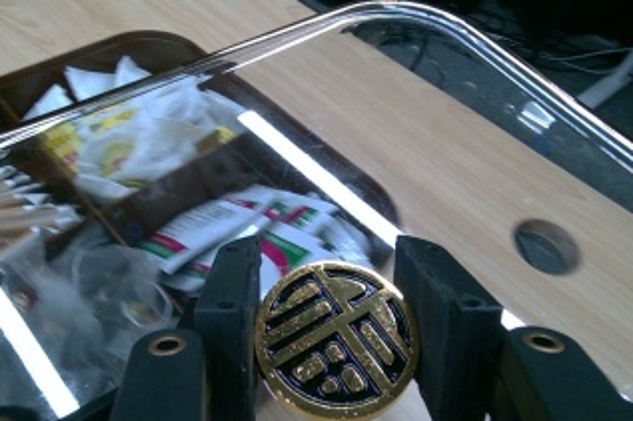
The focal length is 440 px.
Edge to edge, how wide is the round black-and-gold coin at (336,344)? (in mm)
~31 millimetres

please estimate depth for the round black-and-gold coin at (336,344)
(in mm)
~83 millimetres

